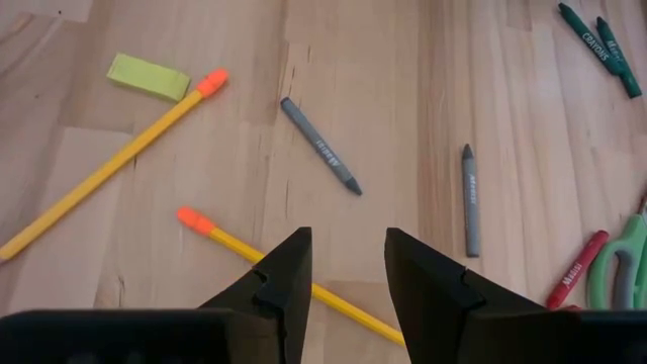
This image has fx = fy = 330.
Question: How far is the yellow pencil from me, looking through this camera, in inches?
Answer: I'd estimate 8 inches.

Question: How should I move — left/right, up/down — so the gripper aims at the yellow eraser, in inches?
Answer: Roughly 5 inches left and 2 inches up.

Question: Is the yellow eraser beyond where the jaws end up after a 3 inches advance along their pointing direction?
Answer: yes

Question: Does the ray from the fingers go within 2 inches of the yellow pencil?
Answer: no

